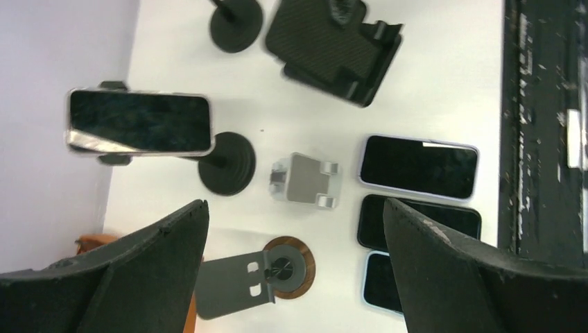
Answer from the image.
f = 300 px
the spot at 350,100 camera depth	10.1 in
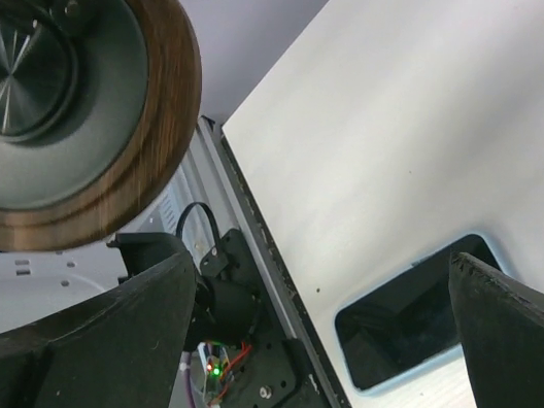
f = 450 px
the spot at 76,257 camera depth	13.7 in
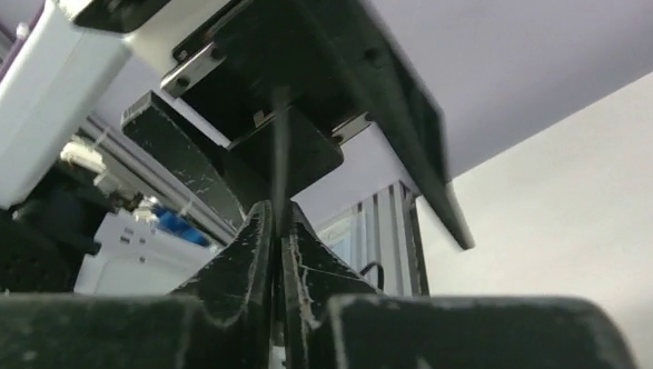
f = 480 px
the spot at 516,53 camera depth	23.9 in
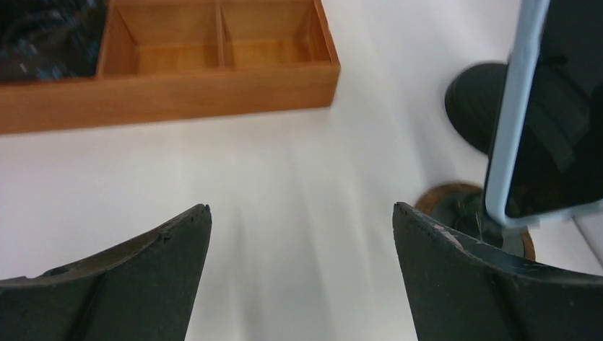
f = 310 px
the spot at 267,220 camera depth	9.0 in
